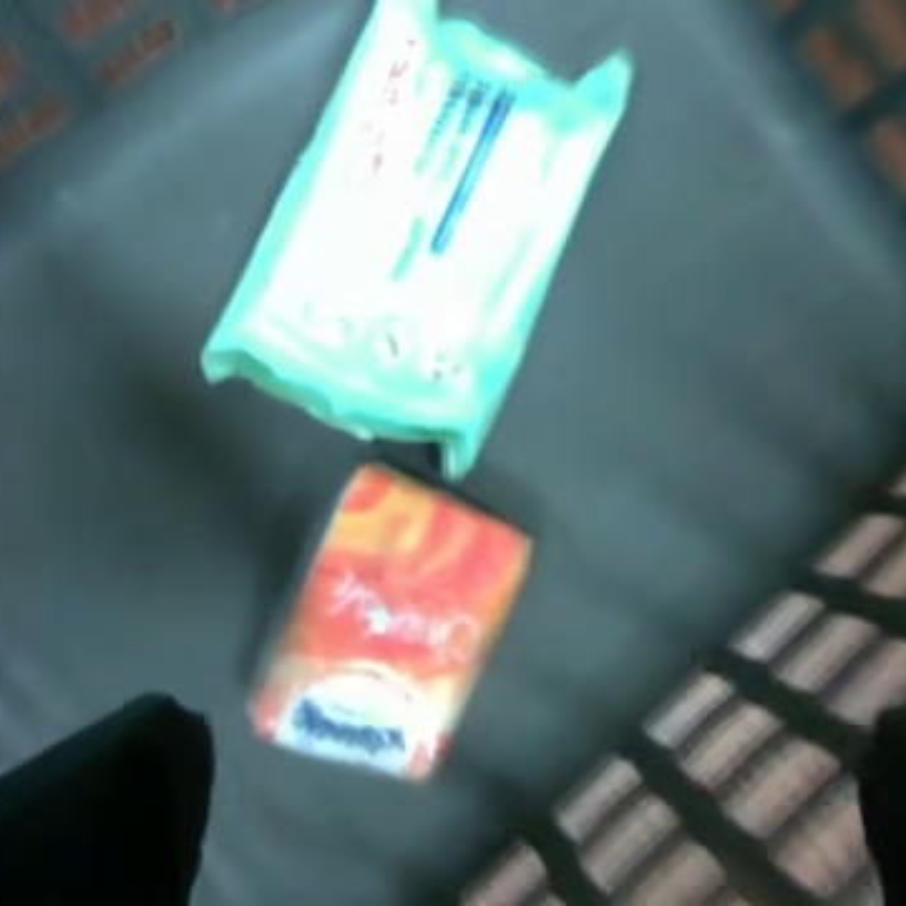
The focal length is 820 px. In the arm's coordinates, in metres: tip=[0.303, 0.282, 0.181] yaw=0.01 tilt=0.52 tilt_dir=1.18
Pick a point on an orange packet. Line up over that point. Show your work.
Orange packet: at (416, 575)
Where the gripper would land: (415, 578)
Offset right in the picture ~ 0.000 m
Offset up in the picture ~ 0.001 m
Picture right, in the arm's axes = (cos(yaw), sin(yaw)) = (cos(0.01), sin(0.01)) = (1.000, 0.010)
Picture up, in the arm's axes = (-sin(yaw), cos(yaw)) = (-0.010, 1.000)
Move = offset right * picture right + offset up * picture up = 0.000 * (1.000, 0.010) + 0.001 * (-0.010, 1.000) = (0.000, 0.001) m
New position = tip + move = (0.303, 0.282) + (0.000, 0.001) = (0.303, 0.283) m
Distance to move = sqrt(0.000**2 + 0.001**2) = 0.001 m
Already lined up (within 0.02 m)? 0.001 < 0.02, so yes
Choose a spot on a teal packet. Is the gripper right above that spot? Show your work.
Teal packet: at (383, 305)
Where the gripper would land: (415, 578)
Offset right in the picture ~ -0.011 m
Offset up in the picture ~ 0.079 m
Picture right, in the arm's axes = (cos(yaw), sin(yaw)) = (cos(0.01), sin(0.01)) = (1.000, 0.010)
Picture up, in the arm's axes = (-sin(yaw), cos(yaw)) = (-0.010, 1.000)
Move = offset right * picture right + offset up * picture up = -0.011 * (1.000, 0.010) + 0.079 * (-0.010, 1.000) = (-0.012, 0.079) m
New position = tip + move = (0.303, 0.282) + (-0.012, 0.079) = (0.291, 0.361) m
Distance to move = sqrt((-0.012)**2 + 0.079**2) = 0.080 m
Lined up (within 0.02 m)? 0.080 >= 0.02, so no
